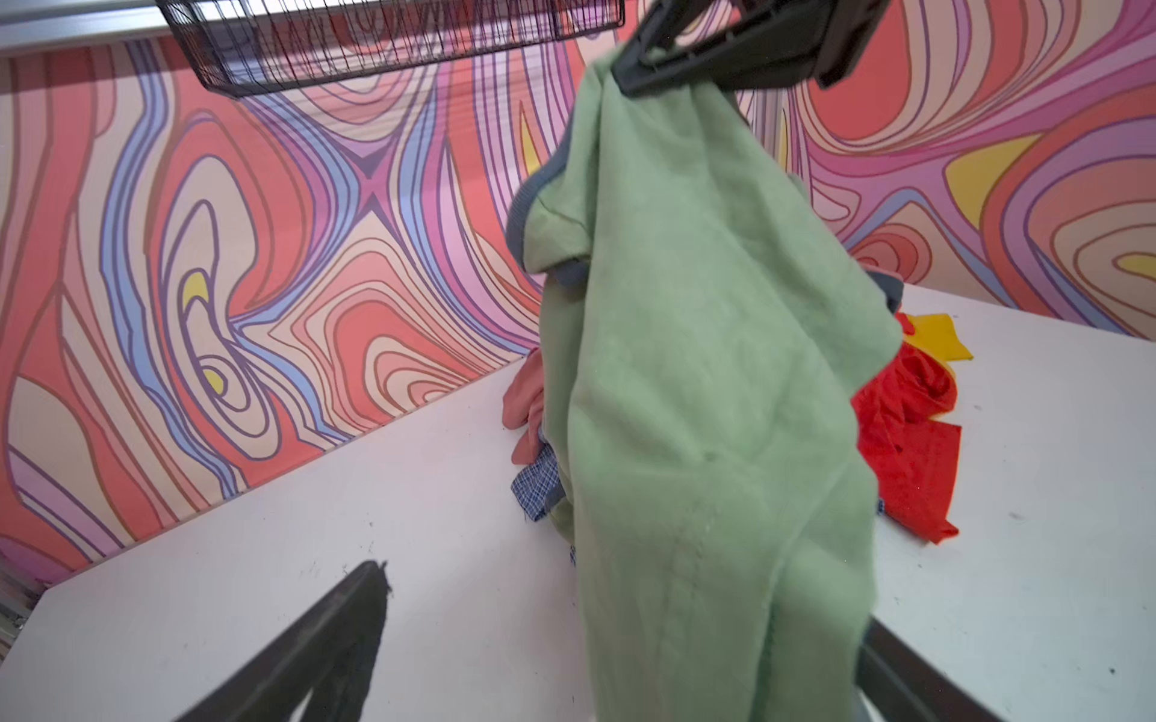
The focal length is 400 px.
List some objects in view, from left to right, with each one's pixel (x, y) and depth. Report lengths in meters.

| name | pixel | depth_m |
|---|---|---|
| black wire basket | [235, 48] | 0.409 |
| red cloth garment | [524, 401] | 0.455 |
| blue checkered cloth | [537, 487] | 0.381 |
| red cloth garment | [913, 456] | 0.366 |
| yellow cloth | [935, 334] | 0.491 |

